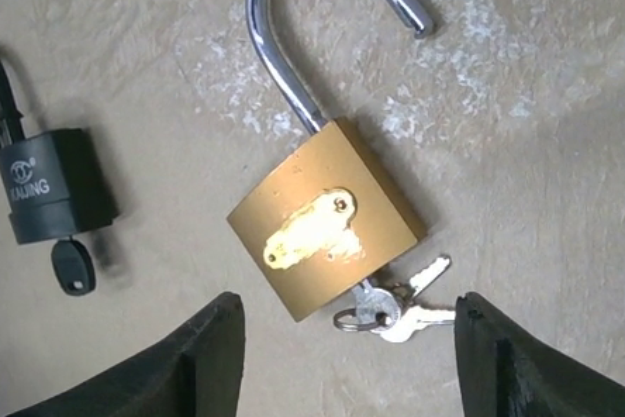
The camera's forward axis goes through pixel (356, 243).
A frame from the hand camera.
> Taking the point where the gripper's fingers meet when closed as the origin, give the x, y, z location of the key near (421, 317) in cm along the camera axes, x forward, y right, z up.
[7.3, 2.5, -1.2]
